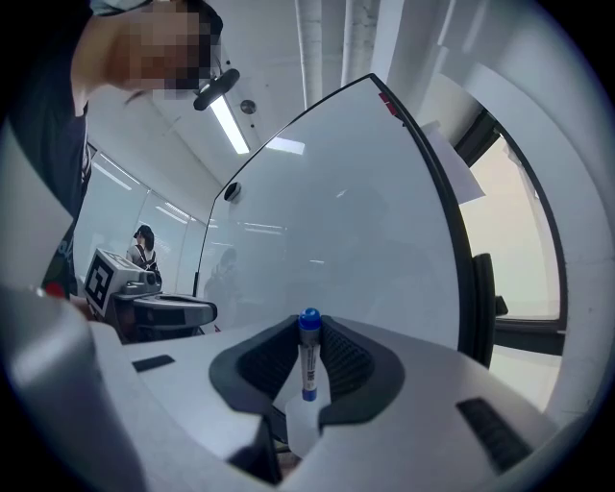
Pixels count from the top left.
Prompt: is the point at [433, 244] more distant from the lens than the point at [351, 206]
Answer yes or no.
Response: no

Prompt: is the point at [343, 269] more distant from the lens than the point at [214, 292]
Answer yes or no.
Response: no

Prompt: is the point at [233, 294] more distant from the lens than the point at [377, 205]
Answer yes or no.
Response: yes

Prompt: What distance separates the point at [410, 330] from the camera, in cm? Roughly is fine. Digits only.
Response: 14

